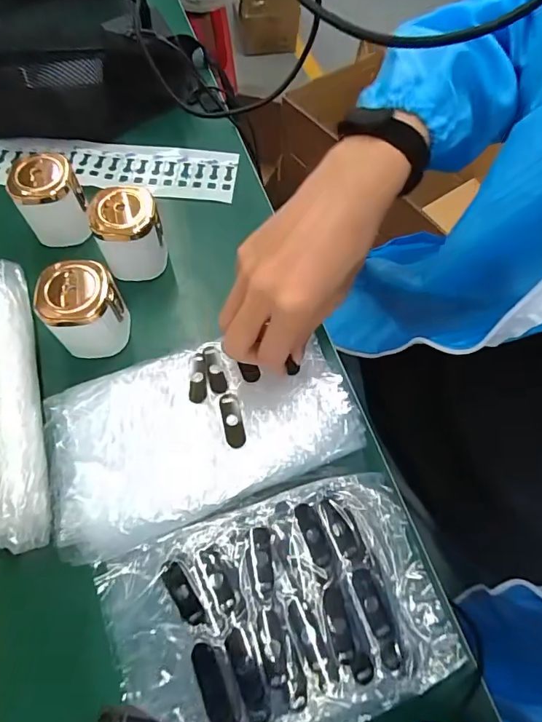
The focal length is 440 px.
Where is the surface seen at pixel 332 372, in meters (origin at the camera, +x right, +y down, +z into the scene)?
(0.049, 0.007, 0.366)

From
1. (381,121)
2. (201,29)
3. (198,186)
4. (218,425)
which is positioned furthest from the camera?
(201,29)

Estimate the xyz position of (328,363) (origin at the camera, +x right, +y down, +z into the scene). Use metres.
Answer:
(0.046, 0.000, 0.368)

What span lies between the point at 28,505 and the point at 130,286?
20.2cm

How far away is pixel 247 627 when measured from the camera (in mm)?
306

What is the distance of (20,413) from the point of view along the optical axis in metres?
0.326

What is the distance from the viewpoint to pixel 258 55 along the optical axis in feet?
5.674

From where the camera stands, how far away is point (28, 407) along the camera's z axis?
0.330 m

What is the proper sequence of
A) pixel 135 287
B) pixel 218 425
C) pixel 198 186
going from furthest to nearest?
1. pixel 198 186
2. pixel 135 287
3. pixel 218 425

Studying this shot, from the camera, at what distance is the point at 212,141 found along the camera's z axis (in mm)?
494

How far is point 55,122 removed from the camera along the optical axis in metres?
0.470

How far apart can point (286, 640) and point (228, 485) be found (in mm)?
99

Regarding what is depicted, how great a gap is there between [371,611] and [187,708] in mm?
125

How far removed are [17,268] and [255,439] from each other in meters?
0.260

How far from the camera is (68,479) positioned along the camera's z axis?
318 mm

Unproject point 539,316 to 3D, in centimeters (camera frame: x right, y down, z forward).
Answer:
(14.5, -2.6, 24.6)

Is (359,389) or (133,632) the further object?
(359,389)

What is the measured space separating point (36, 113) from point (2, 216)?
133 mm

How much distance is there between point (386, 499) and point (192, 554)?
5.53 inches

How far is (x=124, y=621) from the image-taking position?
0.980 feet

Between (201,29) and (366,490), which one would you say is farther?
(201,29)

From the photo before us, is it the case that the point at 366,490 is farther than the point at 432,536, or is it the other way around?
the point at 432,536

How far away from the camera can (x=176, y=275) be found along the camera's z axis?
418 mm
